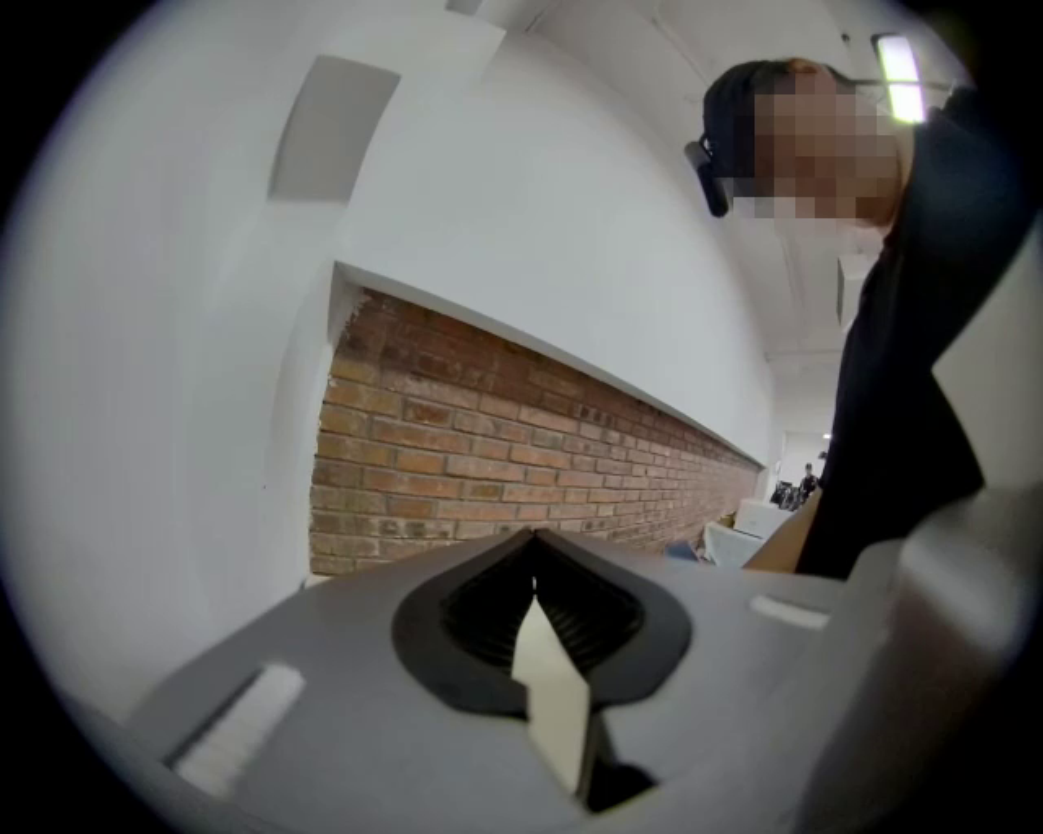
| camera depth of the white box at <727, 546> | 1395mm |
